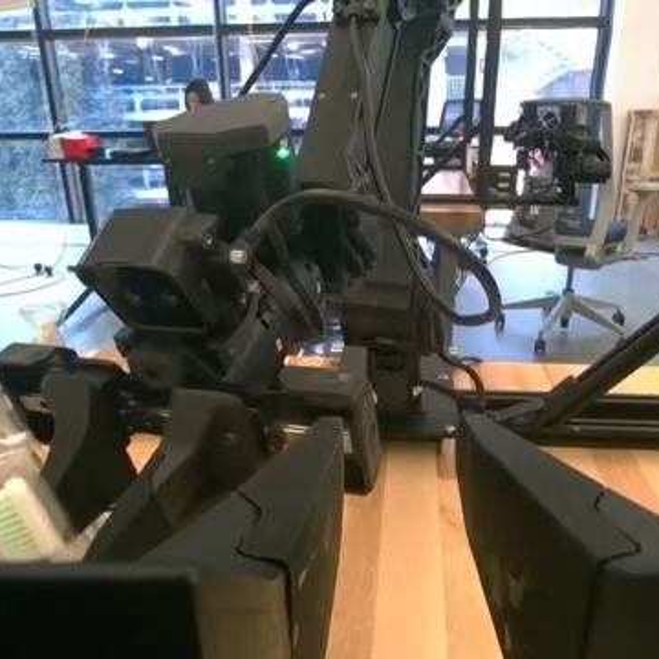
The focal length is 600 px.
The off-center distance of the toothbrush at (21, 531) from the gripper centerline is 11.2 cm left.
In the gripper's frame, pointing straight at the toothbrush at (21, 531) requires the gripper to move down.
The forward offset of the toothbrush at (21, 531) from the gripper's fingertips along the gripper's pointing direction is 5.2 cm.
